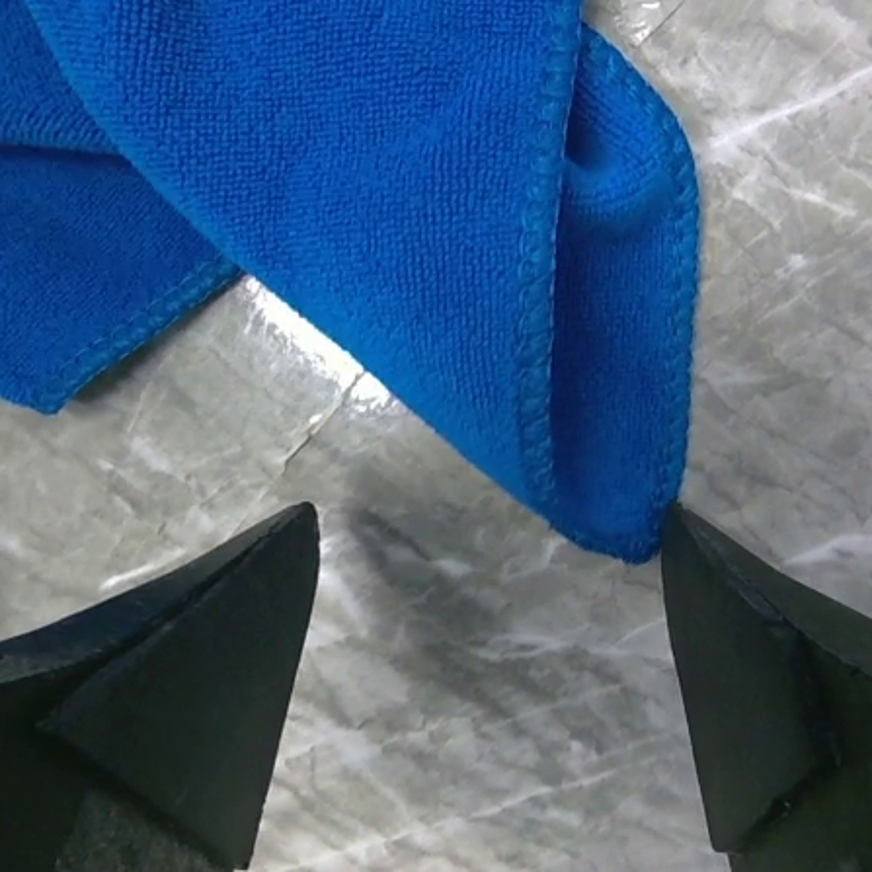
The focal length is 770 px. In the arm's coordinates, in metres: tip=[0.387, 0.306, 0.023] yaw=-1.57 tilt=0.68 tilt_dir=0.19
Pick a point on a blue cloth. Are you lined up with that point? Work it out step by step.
Blue cloth: pixel (430, 158)
Where the gripper would land if lowered vertically: (493, 512)
Error right in the picture ≈ -0.005 m
Error up in the picture ≈ 0.066 m
Picture right, in the arm's axes = (cos(yaw), sin(yaw)) = (cos(-1.57), sin(-1.57)) = (0.001, -1.000)
Picture up, in the arm's axes = (-sin(yaw), cos(yaw)) = (1.000, 0.001)
Move = error right * picture right + error up * picture up = -0.005 * (0.001, -1.000) + 0.066 * (1.000, 0.001) = (0.066, 0.005) m
Target = tip + move = (0.387, 0.306) + (0.066, 0.005) = (0.453, 0.311) m
Distance to move = sqrt(0.066^2 + 0.005^2) = 0.066 m
Lined up (within 0.02 m)? 0.066 >= 0.02, so no
